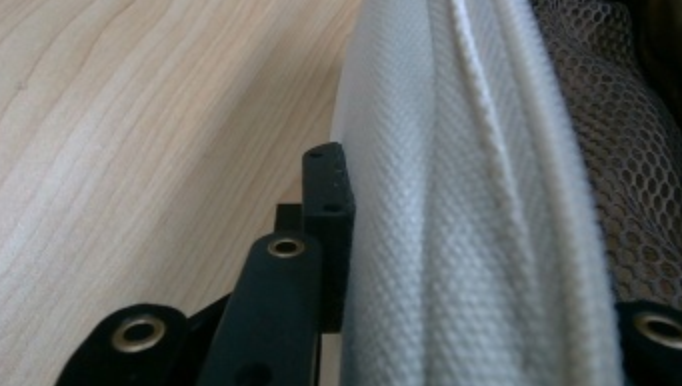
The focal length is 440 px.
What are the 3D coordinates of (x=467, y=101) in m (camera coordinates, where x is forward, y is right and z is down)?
(0.080, 0.023, -0.017)

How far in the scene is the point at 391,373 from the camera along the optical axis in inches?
2.52

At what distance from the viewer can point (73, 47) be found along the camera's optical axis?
0.177 metres

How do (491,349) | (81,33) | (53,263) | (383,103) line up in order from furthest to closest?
(81,33)
(53,263)
(383,103)
(491,349)

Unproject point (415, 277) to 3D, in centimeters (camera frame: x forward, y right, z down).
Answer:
(6.9, 1.2, 1.3)

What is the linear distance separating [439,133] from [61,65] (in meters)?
0.165

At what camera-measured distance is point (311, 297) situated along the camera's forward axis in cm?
6.6

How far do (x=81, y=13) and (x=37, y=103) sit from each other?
0.182ft

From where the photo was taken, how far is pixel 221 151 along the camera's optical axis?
17.5 centimetres

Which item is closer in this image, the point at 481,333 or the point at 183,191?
the point at 481,333

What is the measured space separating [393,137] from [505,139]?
0.021 meters

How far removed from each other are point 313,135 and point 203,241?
71mm

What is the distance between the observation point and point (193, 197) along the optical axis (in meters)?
0.160

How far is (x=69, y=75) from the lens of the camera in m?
0.169

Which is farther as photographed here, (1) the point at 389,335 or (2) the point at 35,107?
(2) the point at 35,107

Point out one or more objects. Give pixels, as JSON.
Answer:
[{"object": "brown mesh pocket", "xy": [637, 193]}]

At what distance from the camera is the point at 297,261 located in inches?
2.93

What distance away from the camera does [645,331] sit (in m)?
0.063
